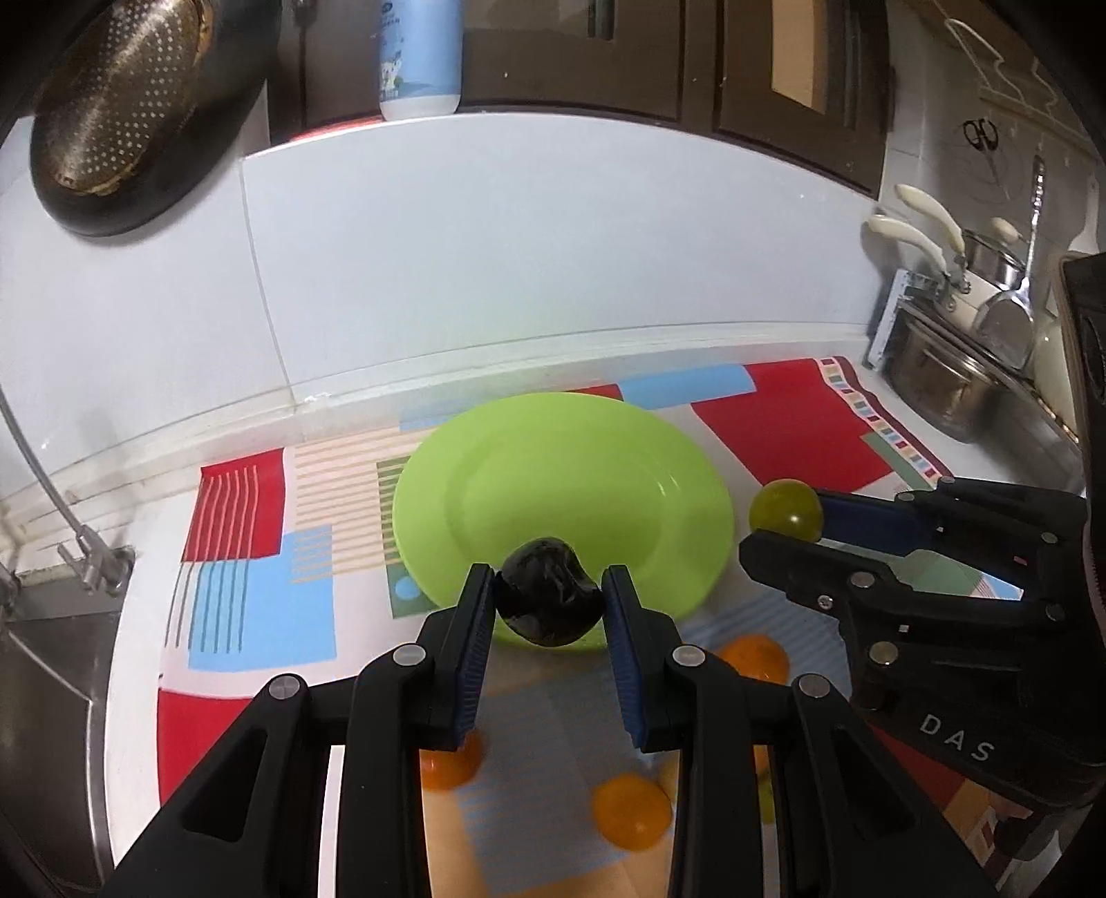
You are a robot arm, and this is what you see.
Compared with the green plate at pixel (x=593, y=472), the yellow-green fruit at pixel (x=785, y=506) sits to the right in the photo.
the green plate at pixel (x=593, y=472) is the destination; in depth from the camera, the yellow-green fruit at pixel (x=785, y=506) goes farther
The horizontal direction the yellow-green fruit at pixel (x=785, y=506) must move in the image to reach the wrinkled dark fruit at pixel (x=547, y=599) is left.
